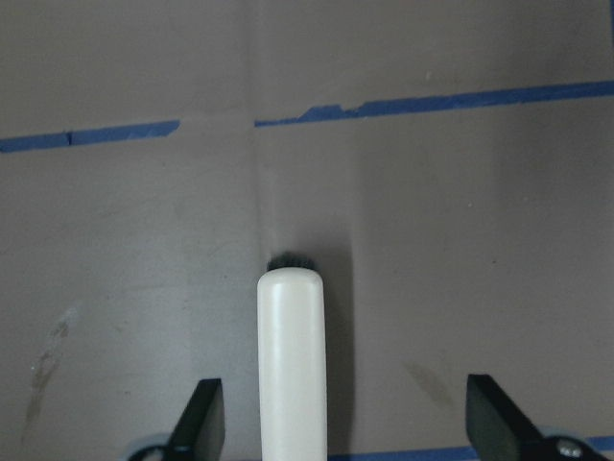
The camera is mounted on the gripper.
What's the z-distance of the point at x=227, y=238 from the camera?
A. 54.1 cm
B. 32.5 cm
B
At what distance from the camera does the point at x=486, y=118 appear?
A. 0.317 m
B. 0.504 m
A
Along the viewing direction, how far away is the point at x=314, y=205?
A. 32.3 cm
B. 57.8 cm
A
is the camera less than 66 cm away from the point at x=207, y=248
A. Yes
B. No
A
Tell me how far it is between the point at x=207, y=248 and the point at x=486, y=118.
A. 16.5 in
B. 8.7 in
B
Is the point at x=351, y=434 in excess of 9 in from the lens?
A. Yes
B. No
A
